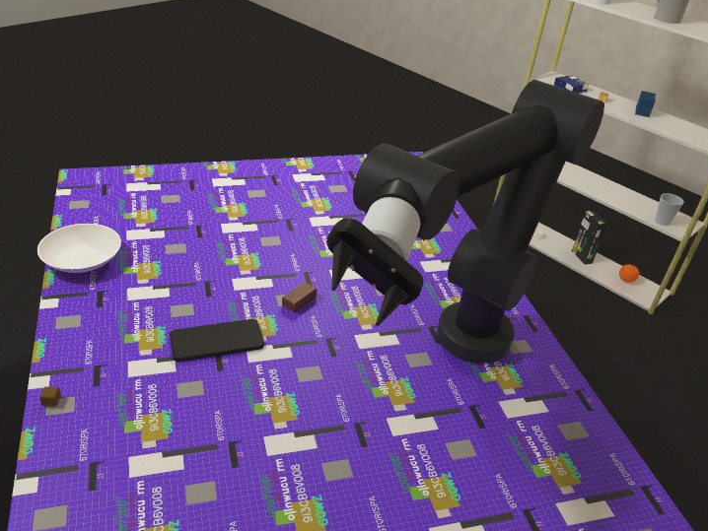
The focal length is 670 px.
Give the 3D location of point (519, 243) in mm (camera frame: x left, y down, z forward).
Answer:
(-255, -33, 1044)

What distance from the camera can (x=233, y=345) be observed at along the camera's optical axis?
1.103 metres

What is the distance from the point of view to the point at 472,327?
112.2cm

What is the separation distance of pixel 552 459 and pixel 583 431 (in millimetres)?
84

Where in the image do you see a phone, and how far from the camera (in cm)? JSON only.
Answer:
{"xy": [216, 340], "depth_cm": 110.8}

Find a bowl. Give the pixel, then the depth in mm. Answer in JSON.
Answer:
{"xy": [79, 247], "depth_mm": 1281}

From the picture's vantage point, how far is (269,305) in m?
1.202

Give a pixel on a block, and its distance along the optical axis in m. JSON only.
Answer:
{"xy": [50, 396], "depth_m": 0.966}

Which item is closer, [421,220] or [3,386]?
[421,220]

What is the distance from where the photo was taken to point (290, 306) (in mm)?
1191

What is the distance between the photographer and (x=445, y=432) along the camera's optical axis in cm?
100.7

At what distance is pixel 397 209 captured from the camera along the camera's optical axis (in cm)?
81.3

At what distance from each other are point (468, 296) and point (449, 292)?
0.183m

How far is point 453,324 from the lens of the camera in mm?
1153

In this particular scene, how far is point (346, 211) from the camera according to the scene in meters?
1.478

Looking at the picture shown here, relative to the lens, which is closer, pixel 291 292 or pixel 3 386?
pixel 291 292

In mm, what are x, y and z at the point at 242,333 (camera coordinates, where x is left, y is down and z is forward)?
(188, 114, 1127)

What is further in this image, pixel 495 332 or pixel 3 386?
pixel 3 386

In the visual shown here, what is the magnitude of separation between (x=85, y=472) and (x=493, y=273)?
0.651 m

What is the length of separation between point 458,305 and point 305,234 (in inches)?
14.63
